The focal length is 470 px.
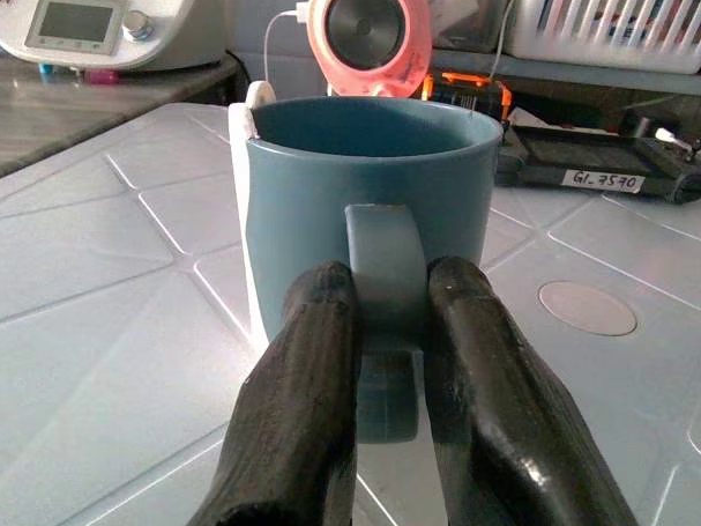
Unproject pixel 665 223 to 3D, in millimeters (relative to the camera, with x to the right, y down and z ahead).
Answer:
(228, -29, 337)

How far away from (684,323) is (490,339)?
0.218 metres

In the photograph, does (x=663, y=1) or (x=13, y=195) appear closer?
(x=13, y=195)

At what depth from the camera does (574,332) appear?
21.4 centimetres

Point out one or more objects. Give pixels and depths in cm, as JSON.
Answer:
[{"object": "blue mug", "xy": [366, 224], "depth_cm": 9.8}, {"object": "little screen", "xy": [90, 21], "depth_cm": 57.9}, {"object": "white basket", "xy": [626, 21], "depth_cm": 48.3}]

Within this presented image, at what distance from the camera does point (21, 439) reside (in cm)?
13.7

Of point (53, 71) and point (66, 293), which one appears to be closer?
point (66, 293)

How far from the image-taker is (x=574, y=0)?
1.564ft

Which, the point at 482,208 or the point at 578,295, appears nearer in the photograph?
the point at 482,208

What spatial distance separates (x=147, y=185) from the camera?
12.54 inches

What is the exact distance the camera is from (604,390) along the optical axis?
0.183 metres

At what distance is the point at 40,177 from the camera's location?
1.041 feet

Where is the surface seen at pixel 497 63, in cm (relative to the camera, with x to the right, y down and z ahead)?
(16.3, -22.3, 51.6)

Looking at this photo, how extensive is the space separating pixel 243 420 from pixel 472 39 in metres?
0.551

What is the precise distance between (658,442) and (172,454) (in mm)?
162

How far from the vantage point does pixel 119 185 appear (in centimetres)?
31.5

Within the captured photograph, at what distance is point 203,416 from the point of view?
15.0 cm

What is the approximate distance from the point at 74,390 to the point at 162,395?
0.029 m
